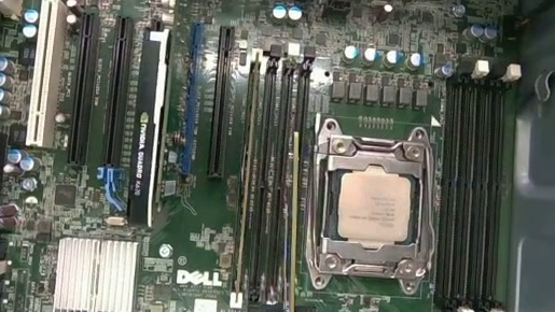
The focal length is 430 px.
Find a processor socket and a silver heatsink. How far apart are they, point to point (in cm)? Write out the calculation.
Processor socket: pixel (369, 214), depth ≈ 25.5 cm
Silver heatsink: pixel (96, 270), depth ≈ 24.1 cm
Gap in the image plane ≈ 16.1 cm
Depth gap = 25.5 − 24.1 = 1.4 cm
Distance = √(gap in the image plane² + depth gap²) = √(16.1² + 1.4²) = 16.2 cm
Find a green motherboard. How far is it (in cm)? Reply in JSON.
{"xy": [192, 270], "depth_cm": 25.4}
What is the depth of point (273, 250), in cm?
25.5
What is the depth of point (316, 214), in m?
0.258
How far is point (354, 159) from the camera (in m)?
0.257
